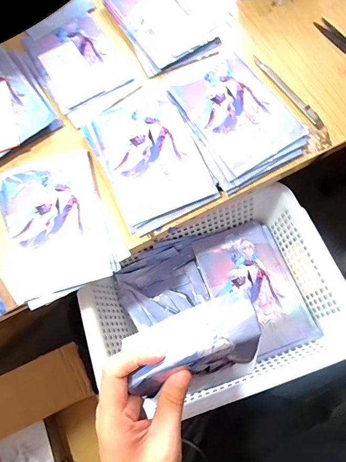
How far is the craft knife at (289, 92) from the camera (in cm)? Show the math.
Edges: (254, 56), (323, 128)
Actual size across the line of sight: about 14.4 cm
Apparent size = sqrt((323 - 254)^2 + (128 - 56)^2) = 100 px
Focal length: about 320 px
Distance from the camera = focal length * actual size / apparent size = 320 * 14.4 / 100 = 46.1 cm
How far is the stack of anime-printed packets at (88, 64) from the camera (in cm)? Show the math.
Edges: (26, 36), (84, 124)
Actual size across the line of sight: about 16.3 cm
Apparent size = sqrt((84 - 26)^2 + (124 - 36)^2) = 105 px
Distance from the camera = focal length * actual size / apparent size = 320 * 16.3 / 105 = 49.7 cm
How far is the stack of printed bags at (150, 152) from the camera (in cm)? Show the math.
Edges: (120, 103), (179, 217)
Actual size across the line of sight: about 17.4 cm
Apparent size = sqrt((179 - 120)^2 + (217 - 103)^2) = 128 px
Distance from the camera = focal length * actual size / apparent size = 320 * 17.4 / 128 = 43.5 cm
